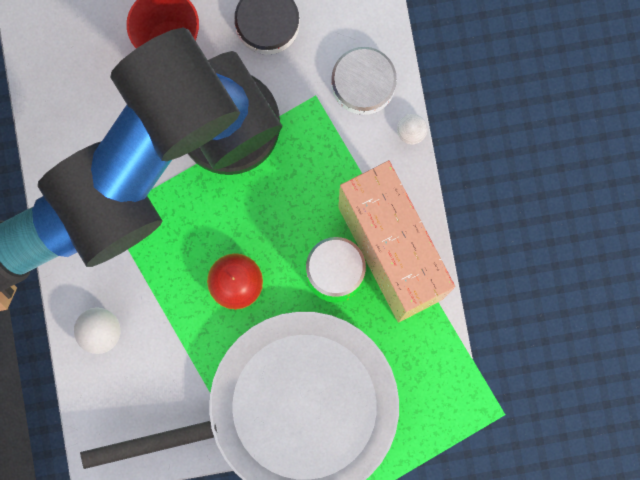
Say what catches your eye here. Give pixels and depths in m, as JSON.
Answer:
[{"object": "ball", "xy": [97, 330], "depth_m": 2.090}]

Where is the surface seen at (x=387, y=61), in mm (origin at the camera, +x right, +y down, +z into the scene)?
(88, -232, 2152)

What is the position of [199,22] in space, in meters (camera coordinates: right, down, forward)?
(-0.160, -0.288, 2.193)

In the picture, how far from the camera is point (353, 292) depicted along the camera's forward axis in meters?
2.079

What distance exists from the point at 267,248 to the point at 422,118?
0.263 metres

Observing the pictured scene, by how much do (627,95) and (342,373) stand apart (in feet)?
3.845

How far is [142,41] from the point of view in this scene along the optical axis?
2.153m

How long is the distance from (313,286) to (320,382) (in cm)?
15.5

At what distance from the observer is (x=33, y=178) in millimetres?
2171

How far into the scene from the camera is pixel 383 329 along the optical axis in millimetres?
2147

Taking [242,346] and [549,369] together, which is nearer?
[242,346]

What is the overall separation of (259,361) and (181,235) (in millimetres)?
194

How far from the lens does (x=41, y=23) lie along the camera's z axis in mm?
2193

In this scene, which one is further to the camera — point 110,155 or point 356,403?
point 356,403

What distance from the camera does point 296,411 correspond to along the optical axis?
6.994 feet

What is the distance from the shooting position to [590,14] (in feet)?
10.154

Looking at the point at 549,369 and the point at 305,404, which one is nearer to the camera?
the point at 305,404

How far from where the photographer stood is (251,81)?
81.05 inches
